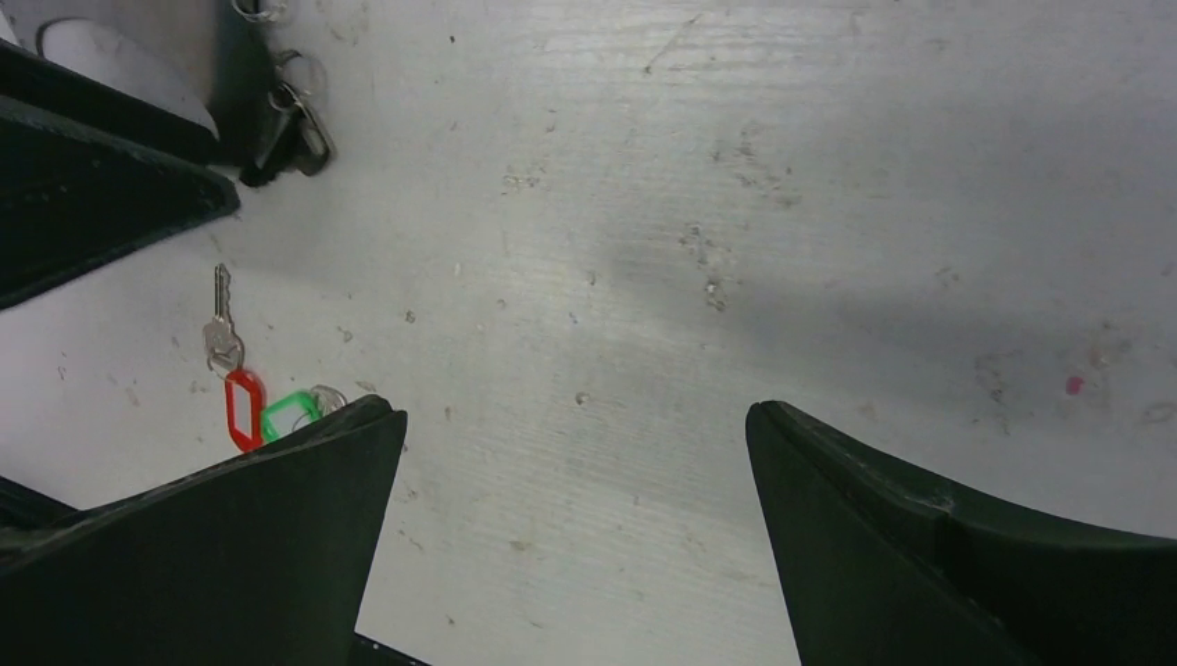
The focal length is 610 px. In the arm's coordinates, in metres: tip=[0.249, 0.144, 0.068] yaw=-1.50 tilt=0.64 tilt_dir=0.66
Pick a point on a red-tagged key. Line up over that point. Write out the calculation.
Red-tagged key: pixel (243, 385)
Going straight down, the gripper lands at: (647, 324)
Error right in the picture ≈ -0.202 m
Error up in the picture ≈ -0.058 m
Picture right, in the arm's axes = (cos(yaw), sin(yaw)) = (cos(-1.50), sin(-1.50)) = (0.071, -0.997)
Picture up, in the arm's axes = (-sin(yaw), cos(yaw)) = (0.997, 0.071)
Move = error right × picture right + error up × picture up = -0.202 × (0.071, -0.997) + (-0.058) × (0.997, 0.071) = (-0.072, 0.197) m
Goal = tip + move = (0.249, 0.144) + (-0.072, 0.197) = (0.177, 0.341) m
Length of the move = √((-0.072)² + 0.197²) = 0.210 m
Lined up to begin with (within 0.02 m)? 0.210 ≥ 0.02, so no
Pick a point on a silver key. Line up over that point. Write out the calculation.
Silver key: pixel (222, 343)
Going straight down, the gripper lands at: (647, 324)
Error right in the picture ≈ -0.212 m
Error up in the picture ≈ -0.038 m
Picture right, in the arm's axes = (cos(yaw), sin(yaw)) = (cos(-1.50), sin(-1.50)) = (0.071, -0.997)
Picture up, in the arm's axes = (-sin(yaw), cos(yaw)) = (0.997, 0.071)
Move = error right × picture right + error up × picture up = -0.212 × (0.071, -0.997) + (-0.038) × (0.997, 0.071) = (-0.053, 0.209) m
Goal = tip + move = (0.249, 0.144) + (-0.053, 0.209) = (0.196, 0.353) m
Length of the move = √((-0.053)² + 0.209²) = 0.216 m
Lined up to begin with (within 0.02 m)? 0.216 ≥ 0.02, so no
